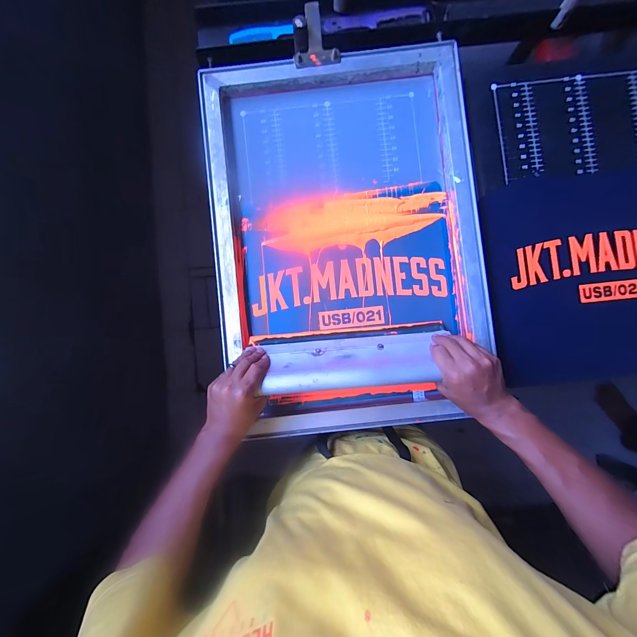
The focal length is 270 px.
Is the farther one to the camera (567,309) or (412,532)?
(567,309)

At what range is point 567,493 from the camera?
318mm

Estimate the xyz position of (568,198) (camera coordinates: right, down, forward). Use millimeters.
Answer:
(459, -221, 500)

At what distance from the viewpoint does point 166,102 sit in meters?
1.397

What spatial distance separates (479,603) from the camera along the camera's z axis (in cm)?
18.2

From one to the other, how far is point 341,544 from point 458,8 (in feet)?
2.801

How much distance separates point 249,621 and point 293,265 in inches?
17.34

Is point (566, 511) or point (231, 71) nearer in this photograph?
point (566, 511)

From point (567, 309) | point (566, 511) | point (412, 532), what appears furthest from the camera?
point (567, 309)

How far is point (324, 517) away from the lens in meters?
0.300

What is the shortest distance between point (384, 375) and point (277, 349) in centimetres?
18.0

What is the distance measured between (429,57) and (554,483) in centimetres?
68.4

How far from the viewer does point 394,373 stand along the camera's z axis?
1.311ft

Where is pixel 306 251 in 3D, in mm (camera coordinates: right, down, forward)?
(-23, -124, 503)

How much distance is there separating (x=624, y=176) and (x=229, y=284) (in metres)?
0.732

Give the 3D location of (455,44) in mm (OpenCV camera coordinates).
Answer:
(243, -489, 485)

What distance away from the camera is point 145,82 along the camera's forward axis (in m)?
1.297

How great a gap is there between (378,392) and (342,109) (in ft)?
1.728

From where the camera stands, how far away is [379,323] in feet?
1.635

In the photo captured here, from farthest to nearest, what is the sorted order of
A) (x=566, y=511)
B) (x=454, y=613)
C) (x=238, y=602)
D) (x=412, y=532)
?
(x=566, y=511) → (x=412, y=532) → (x=238, y=602) → (x=454, y=613)

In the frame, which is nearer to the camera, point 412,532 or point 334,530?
point 412,532

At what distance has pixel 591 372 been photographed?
1.228m

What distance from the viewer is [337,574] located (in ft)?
0.711
